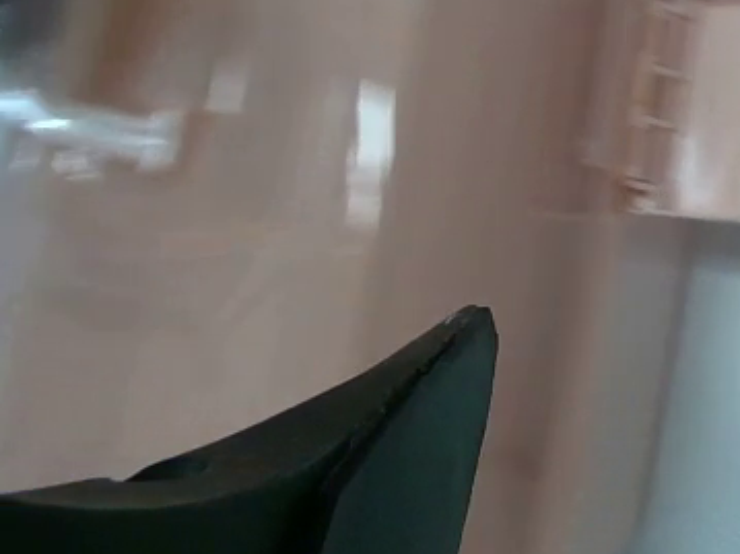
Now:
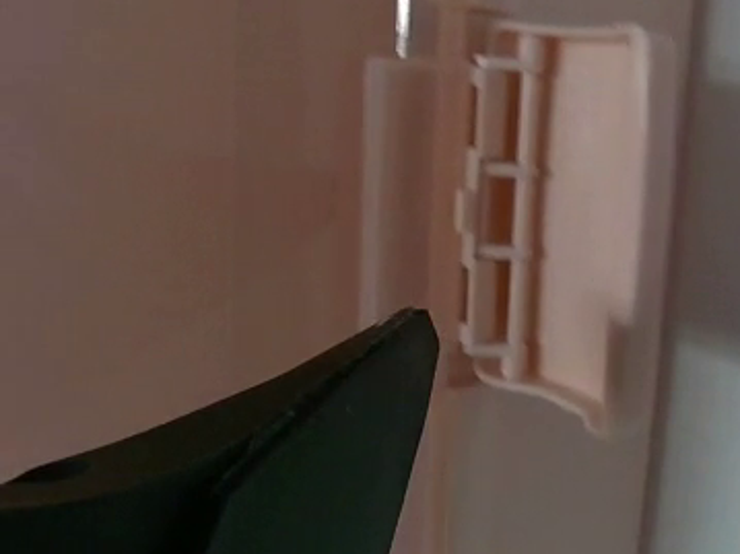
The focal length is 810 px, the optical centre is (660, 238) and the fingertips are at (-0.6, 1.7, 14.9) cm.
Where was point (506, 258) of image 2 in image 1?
[666, 128]
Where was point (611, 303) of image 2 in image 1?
[736, 171]
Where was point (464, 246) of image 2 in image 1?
[634, 114]
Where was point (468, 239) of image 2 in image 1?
[638, 110]
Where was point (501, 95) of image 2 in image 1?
[669, 26]
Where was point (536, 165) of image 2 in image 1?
[688, 76]
